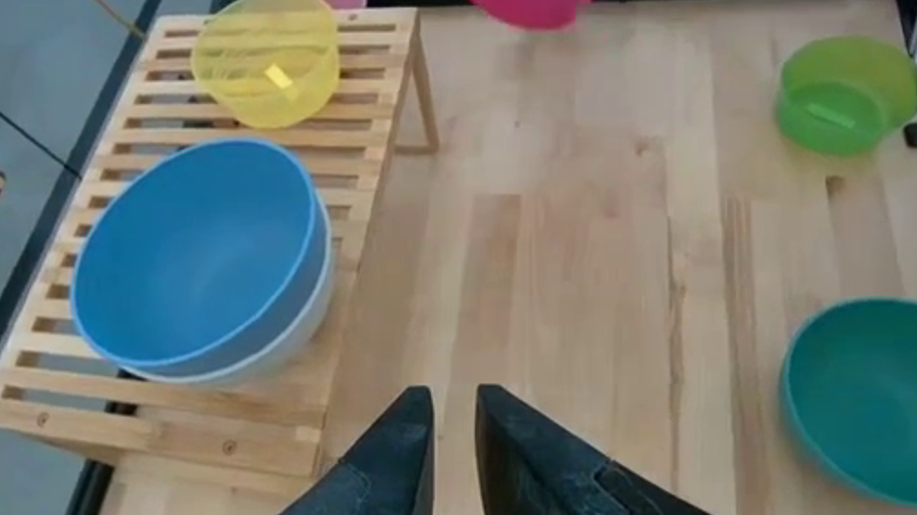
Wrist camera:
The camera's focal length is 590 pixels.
Prompt: Where is the blue bowl at [196, 254] left-right relative to the gripper fingers, and how far? Use centimetres. No need to be exact. Number only. Use signs: + is right.
Response: -15

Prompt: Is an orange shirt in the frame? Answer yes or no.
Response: no

